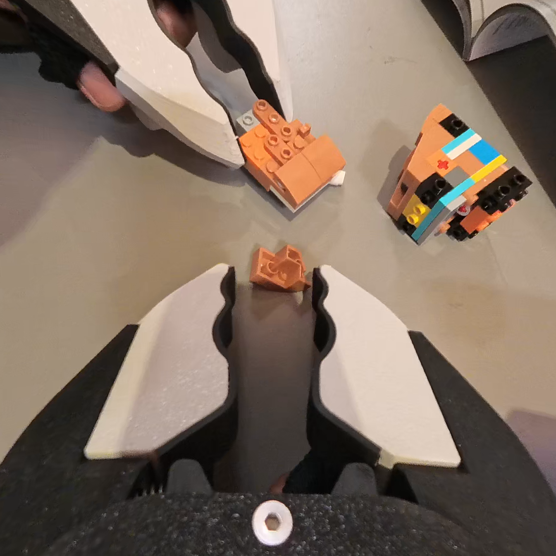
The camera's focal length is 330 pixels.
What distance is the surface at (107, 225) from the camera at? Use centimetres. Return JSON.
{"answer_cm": 17.0}
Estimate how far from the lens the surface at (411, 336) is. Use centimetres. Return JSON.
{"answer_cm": 9.3}
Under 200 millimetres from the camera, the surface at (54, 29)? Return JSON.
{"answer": true}
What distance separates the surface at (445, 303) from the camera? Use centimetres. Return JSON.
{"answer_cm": 14.9}
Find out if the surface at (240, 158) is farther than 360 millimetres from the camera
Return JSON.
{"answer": false}
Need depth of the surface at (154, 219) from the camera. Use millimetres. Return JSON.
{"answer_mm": 170}
